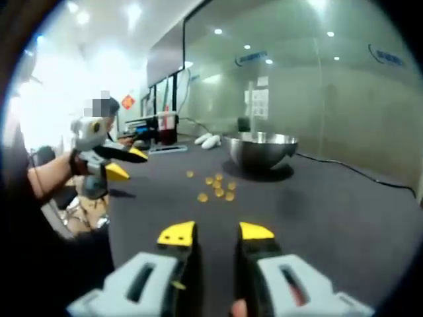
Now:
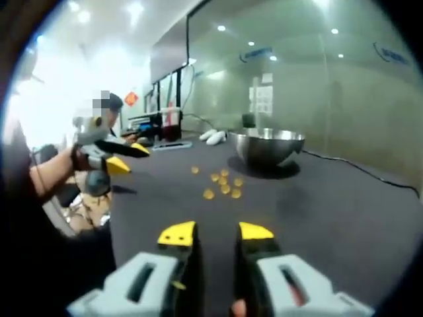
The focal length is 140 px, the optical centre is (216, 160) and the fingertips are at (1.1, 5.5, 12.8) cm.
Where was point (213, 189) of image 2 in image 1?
[207, 192]
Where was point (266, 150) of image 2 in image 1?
[259, 154]
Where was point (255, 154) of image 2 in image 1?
[249, 157]
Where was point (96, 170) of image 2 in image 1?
[94, 175]
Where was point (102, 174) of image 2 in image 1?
[99, 178]
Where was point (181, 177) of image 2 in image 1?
[176, 180]
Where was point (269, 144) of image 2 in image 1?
[262, 148]
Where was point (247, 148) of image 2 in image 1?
[241, 152]
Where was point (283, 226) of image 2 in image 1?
[281, 226]
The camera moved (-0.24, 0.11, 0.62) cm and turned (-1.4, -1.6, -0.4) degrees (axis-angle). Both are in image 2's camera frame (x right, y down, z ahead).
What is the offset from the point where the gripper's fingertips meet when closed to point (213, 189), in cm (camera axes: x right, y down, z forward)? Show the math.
Same point in image 1: (207, 192)
Lens distortion: small
Corrected for the turn = (207, 192) rotated by (1.4, 1.6, 0.4) degrees = (211, 188)
Shift in x = 211 - 213 = -2 px, too small to triangulate
Depth by eye ≈ 25.0 cm
Right of the camera = (x - centre x) * depth / focal length = (213 - 216) * 25.0 / 140 = -0.5 cm
Down from the camera = (y - centre y) * depth / focal length = (189 - 160) * 25.0 / 140 = 5.2 cm
From the fingertips = (right, down, depth) - fingertips = (-0.5, 5.2, 25.0) - (1.1, 5.5, 12.8) = (-1.6, -0.3, 12.2) cm
Between the fingers? no
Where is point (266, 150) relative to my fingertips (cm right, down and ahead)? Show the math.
Same point in image 1: (259, 154)
Lens distortion: small
Corrected for the turn = (259, 154) rotated by (1.4, 1.6, 0.4) degrees = (263, 151)
Shift in x = 263 - 266 = -3 px, too small to triangulate
Depth by eye ≈ 25.7 cm
Right of the camera ≈ 9.5 cm
Down from the camera ≈ -1.9 cm
From the fingertips = (right, down, depth) - fingertips = (9.5, -1.9, 25.7) - (1.1, 5.5, 12.8) = (8.4, -7.4, 12.9) cm
Between the fingers? no
